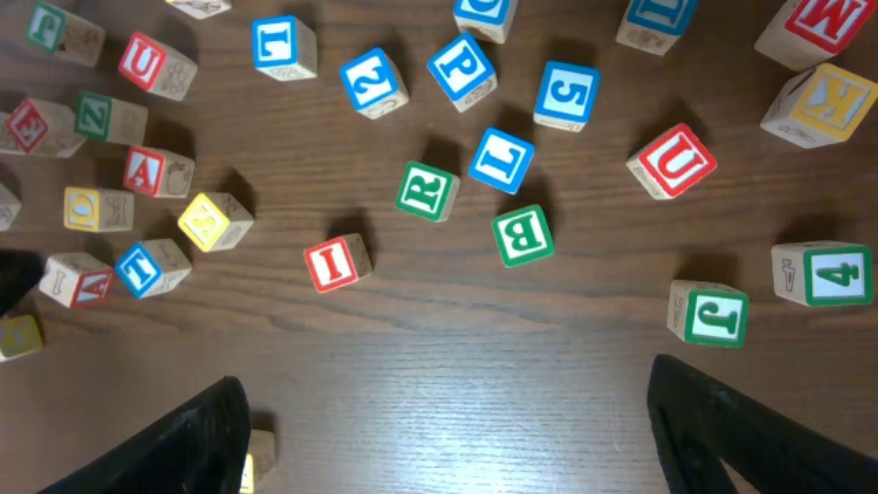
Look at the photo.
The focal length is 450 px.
Query: Which edge of the yellow-topped cube at pixel x=214, y=221, right or left as the camera sees it, should a person grab to hold it at the end farthest from the gripper?
Result: left
Query: An arm moving in from the image's left side grabs the first object it reaches horizontally. Which is it, the yellow-topped cube at pixel x=214, y=221 or the yellow block at pixel x=833, y=104?
Result: the yellow-topped cube
Query: If one person said the yellow cube at pixel x=19, y=331 is left of the yellow block at pixel x=833, y=104 and another said the yellow block at pixel x=833, y=104 is left of the yellow cube at pixel x=19, y=331, which claim would be right, the first claim or the second claim?
Result: the first claim
Query: After turning the picture upside down, would the yellow-topped cube at pixel x=214, y=221 end up nearer the top edge than the yellow block at pixel x=833, y=104?
Result: yes
Query: Rebuilding this photo as paper cutout layers, should the yellow block at pixel x=833, y=104 be placed behind the yellow cube at pixel x=19, y=331?
Result: no
Query: If a depth cutoff kept only the closer of the yellow block at pixel x=833, y=104 and the yellow cube at pixel x=19, y=331, would the yellow block at pixel x=833, y=104 be cut out?
Result: no
